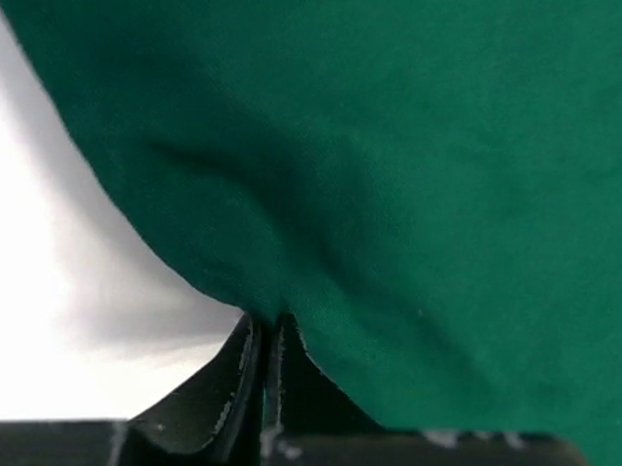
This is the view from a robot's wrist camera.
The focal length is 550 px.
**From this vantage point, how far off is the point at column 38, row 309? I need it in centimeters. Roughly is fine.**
13 centimeters

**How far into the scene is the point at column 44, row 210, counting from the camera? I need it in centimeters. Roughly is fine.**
12 centimeters

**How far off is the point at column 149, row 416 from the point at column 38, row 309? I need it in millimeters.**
68 millimeters

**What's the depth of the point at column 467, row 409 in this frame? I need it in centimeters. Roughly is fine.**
19 centimeters

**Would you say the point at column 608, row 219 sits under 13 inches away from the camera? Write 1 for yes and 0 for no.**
1

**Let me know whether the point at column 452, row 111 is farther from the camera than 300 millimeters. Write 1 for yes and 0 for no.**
0

